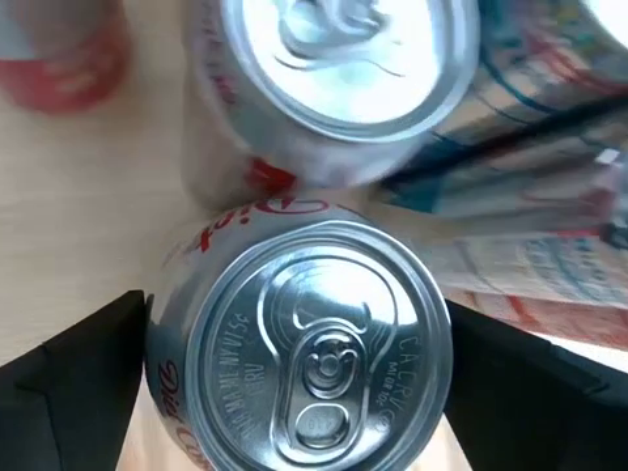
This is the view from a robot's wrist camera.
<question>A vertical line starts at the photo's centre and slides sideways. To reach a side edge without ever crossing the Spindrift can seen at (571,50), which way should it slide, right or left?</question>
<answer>left</answer>
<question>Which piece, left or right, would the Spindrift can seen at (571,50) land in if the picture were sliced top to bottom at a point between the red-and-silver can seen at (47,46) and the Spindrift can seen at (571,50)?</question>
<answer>right</answer>
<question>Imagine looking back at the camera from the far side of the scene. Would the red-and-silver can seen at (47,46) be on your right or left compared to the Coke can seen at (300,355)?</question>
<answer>right</answer>
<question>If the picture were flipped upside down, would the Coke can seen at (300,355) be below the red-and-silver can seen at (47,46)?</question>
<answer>no</answer>
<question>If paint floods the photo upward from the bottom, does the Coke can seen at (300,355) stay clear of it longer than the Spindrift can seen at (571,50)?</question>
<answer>no</answer>
